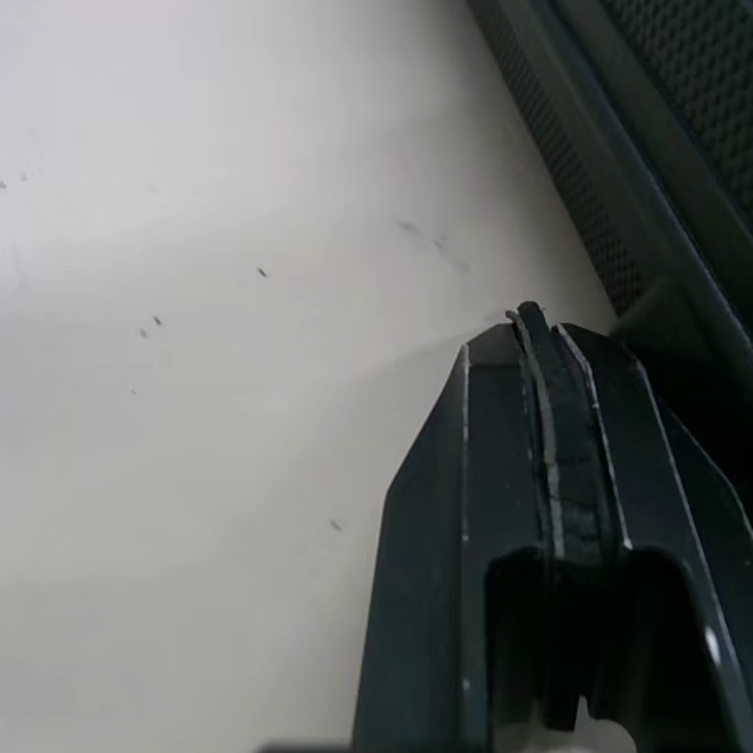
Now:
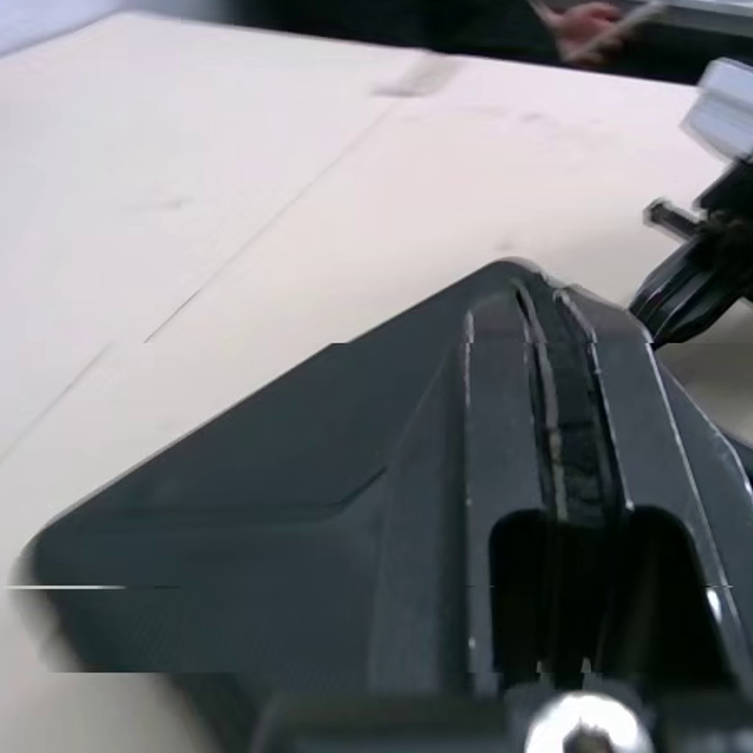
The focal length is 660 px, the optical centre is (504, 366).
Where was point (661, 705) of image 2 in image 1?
on the gripper
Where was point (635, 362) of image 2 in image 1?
on the gripper
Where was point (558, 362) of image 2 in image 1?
on the gripper
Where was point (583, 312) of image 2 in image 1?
on the gripper
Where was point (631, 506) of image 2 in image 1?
on the gripper
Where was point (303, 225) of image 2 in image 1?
out of view
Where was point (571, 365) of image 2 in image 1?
on the gripper
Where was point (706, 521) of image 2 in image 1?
on the gripper
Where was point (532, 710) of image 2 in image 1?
on the gripper
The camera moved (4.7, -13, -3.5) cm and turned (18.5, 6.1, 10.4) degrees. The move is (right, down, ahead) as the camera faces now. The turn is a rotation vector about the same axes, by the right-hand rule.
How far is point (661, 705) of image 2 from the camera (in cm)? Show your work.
In image 1: it moves with the camera, so can't triangulate
Estimated depth ~ 5.8 cm
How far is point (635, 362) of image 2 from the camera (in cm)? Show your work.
In image 1: it moves with the camera, so can't triangulate
Estimated depth ~ 7.5 cm
